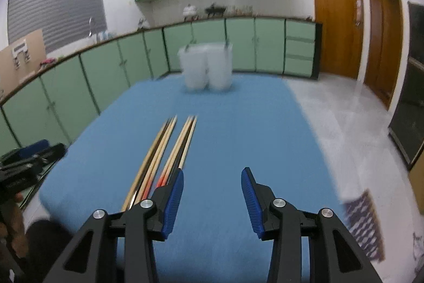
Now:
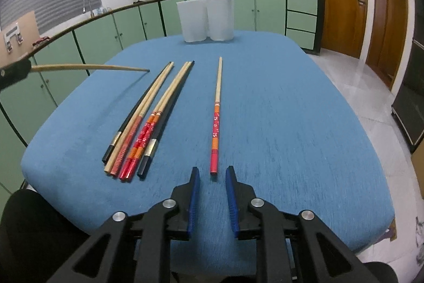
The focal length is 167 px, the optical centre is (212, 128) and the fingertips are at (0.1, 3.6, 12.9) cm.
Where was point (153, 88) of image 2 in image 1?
[160, 148]
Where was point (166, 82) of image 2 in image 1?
[171, 142]
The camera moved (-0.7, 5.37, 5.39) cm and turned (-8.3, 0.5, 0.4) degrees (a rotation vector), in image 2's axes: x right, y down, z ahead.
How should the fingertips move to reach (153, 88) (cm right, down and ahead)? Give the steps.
Match in image 1: (160, 148)
Lens distortion: too large to triangulate
Estimated depth: about 23.0 cm
Right of the camera: about -8.7 cm
Down from the camera: about -6.0 cm
From the fingertips = (right, down, depth) - fingertips = (-8.7, -6.0, 23.0) - (0.1, 3.6, 12.9) = (-8.8, -9.6, 10.1) cm
Between the fingers? no
